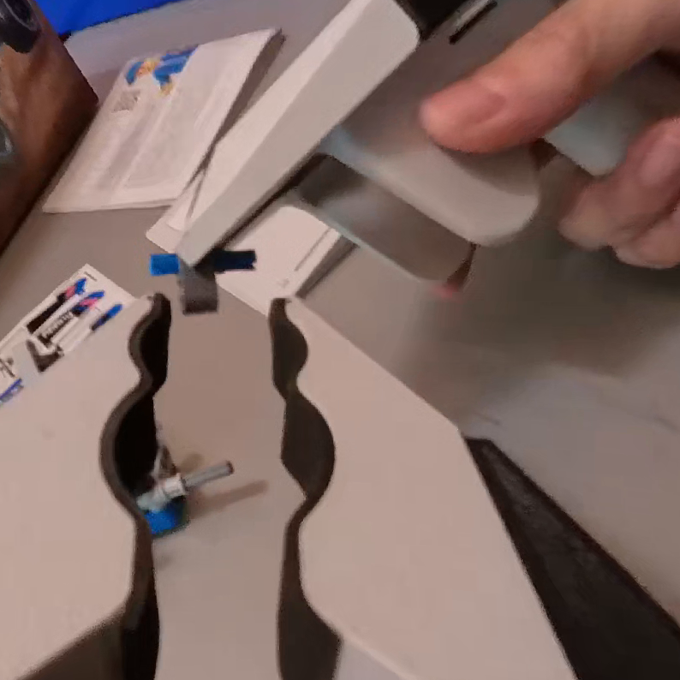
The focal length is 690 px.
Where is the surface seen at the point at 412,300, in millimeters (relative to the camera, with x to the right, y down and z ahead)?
(22, -13, 246)

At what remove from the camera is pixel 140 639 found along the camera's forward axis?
2.66 inches

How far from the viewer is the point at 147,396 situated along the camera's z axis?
0.102 metres

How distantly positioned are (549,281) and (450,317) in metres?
0.031

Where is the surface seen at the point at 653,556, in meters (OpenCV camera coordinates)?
(0.069, 0.050, 0.171)

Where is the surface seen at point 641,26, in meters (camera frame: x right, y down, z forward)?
(0.057, -0.061, 0.153)

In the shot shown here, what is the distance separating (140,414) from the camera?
9.9 centimetres

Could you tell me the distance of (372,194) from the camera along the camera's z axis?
183 millimetres

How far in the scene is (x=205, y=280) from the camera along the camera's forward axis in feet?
0.494

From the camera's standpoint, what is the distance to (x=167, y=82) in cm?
39.9

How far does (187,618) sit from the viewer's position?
7.63 inches

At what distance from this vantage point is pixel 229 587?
0.196m

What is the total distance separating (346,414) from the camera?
10.2cm
